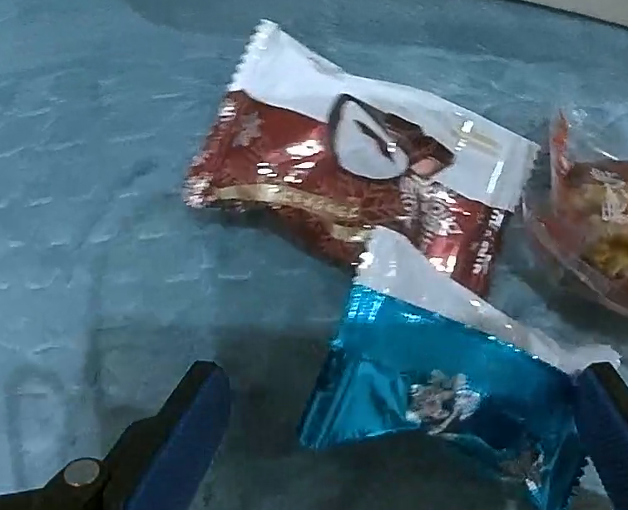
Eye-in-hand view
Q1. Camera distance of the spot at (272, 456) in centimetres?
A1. 12.0 cm.

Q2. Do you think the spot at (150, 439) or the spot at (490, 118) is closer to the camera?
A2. The spot at (150, 439).

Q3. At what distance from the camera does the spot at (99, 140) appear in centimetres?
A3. 13.0 cm.

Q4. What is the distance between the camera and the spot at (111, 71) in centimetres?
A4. 13.3 cm.

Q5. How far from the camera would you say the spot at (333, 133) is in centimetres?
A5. 11.6 cm.

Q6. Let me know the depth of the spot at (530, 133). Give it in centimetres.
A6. 13.2 cm.

